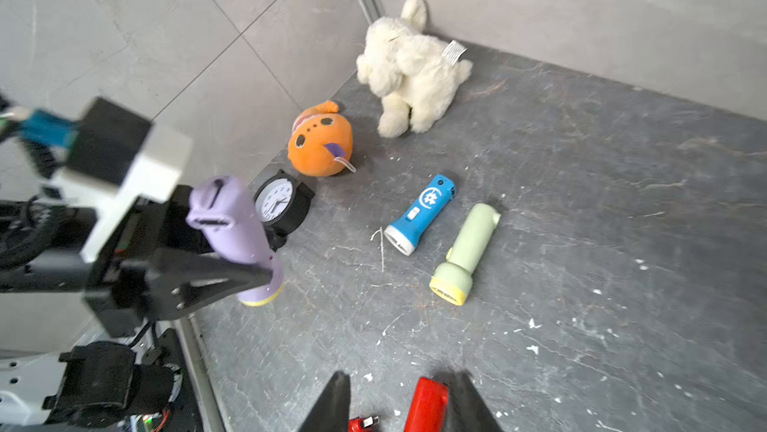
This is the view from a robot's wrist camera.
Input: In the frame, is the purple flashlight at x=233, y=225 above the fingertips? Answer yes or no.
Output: yes
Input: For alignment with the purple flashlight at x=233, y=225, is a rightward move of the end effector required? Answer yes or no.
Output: no
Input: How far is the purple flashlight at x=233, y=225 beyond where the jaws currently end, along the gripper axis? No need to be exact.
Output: around 11 cm
